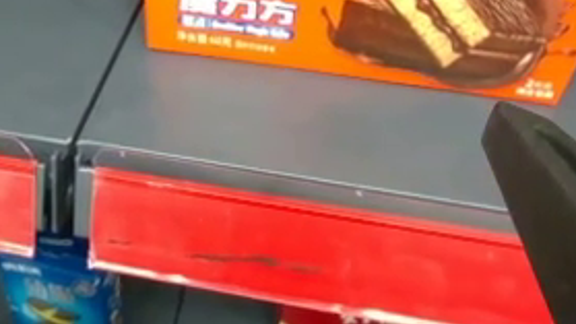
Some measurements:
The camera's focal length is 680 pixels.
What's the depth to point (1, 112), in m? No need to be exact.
About 0.25 m
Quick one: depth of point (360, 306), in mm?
About 253 mm
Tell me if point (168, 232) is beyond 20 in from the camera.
No
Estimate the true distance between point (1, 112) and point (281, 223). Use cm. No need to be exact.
About 12 cm
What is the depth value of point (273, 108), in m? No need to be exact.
About 0.26 m
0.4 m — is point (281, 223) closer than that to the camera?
Yes
